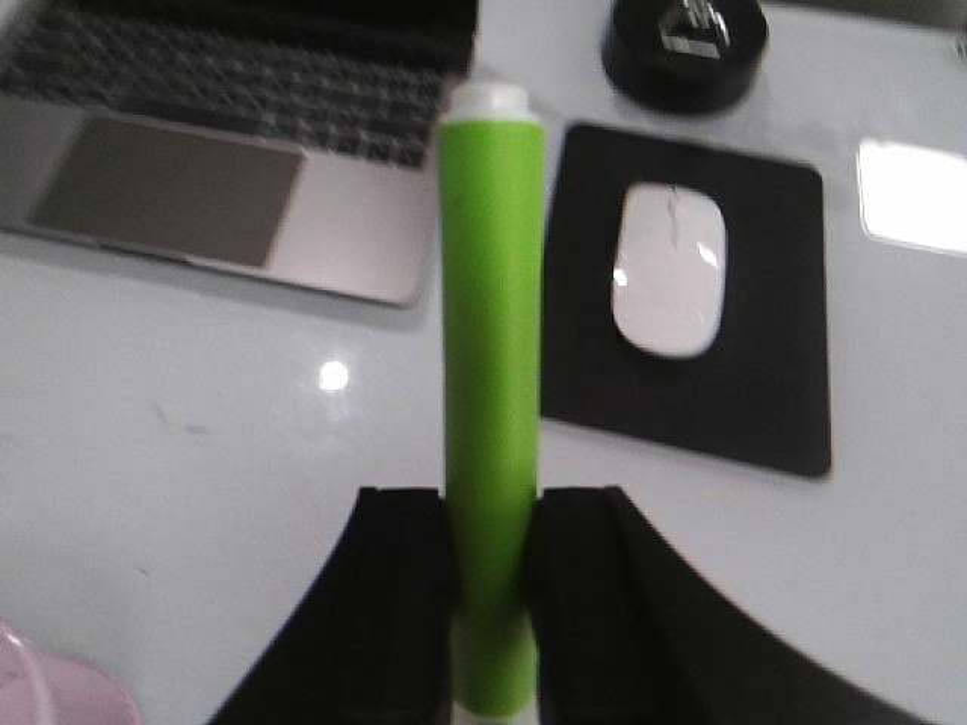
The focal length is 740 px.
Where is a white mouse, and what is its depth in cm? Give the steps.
Position in the image: (670, 257)
Edge pixels: (615, 264), (725, 278)
Size in the image = √((725 - 615)² + (278 - 264)²) = 111 px
Physical size ≈ 6.0 cm
Distance from the camera = focal length × physical size / size in the image = 740 × 6.0 / 111 = 40.0 cm
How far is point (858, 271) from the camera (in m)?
0.444
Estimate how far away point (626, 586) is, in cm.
9.1
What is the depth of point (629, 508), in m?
0.104
